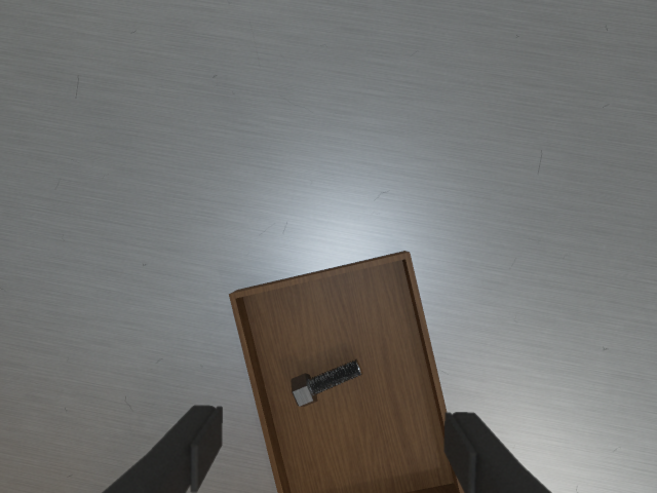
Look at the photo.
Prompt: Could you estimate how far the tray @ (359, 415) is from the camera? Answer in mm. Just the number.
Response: 250

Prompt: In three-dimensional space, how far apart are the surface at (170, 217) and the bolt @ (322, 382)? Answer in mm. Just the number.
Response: 161

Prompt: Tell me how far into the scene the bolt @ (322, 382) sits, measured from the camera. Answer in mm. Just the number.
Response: 236

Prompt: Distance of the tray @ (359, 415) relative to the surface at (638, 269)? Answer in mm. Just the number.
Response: 219

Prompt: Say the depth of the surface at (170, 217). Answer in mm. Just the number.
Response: 254

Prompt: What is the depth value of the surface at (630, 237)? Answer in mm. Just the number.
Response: 239

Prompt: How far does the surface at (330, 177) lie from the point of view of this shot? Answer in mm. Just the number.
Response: 247

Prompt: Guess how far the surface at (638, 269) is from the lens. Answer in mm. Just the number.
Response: 240

